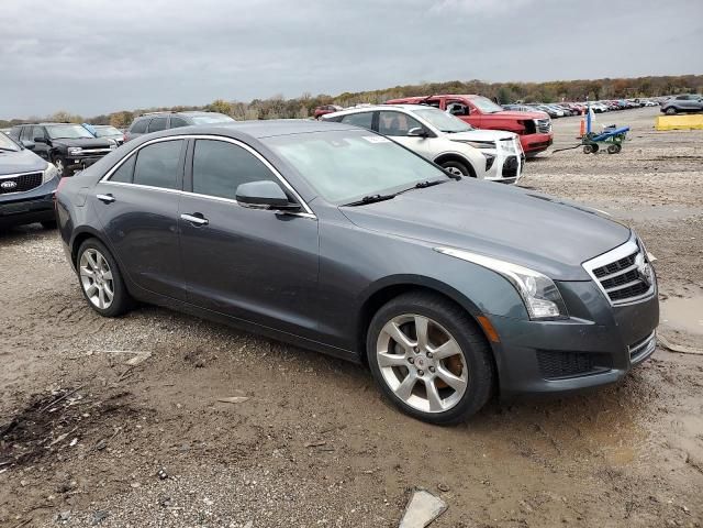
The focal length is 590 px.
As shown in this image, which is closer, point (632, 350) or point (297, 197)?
point (632, 350)

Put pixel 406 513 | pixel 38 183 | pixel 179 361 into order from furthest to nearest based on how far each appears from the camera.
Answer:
pixel 38 183 → pixel 179 361 → pixel 406 513

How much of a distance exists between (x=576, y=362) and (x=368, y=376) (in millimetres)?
1400

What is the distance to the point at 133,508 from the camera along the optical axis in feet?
8.82

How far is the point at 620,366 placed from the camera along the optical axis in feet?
9.72

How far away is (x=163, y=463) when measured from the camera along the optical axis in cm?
301

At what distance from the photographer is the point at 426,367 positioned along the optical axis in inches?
125

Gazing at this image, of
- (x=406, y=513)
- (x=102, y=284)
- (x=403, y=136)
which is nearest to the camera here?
(x=406, y=513)

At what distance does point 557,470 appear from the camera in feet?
9.32

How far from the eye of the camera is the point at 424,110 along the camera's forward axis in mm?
11500

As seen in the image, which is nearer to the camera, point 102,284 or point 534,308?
point 534,308

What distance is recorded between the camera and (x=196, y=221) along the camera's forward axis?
13.3 feet

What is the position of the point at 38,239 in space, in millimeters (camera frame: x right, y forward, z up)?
(-4573, 8688, 362)

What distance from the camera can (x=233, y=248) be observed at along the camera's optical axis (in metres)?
3.86

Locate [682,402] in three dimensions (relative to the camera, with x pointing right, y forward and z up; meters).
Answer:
(1.90, 3.41, -0.79)

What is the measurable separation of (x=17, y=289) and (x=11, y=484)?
12.3ft

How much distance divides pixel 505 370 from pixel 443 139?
8310 mm

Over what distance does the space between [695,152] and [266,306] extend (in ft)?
55.4

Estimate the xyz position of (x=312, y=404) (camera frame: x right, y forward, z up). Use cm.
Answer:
(-23, 355, -84)

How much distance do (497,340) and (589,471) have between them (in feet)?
2.44

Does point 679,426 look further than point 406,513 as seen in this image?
Yes

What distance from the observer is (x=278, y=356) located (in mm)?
4195

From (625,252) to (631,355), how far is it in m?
0.58
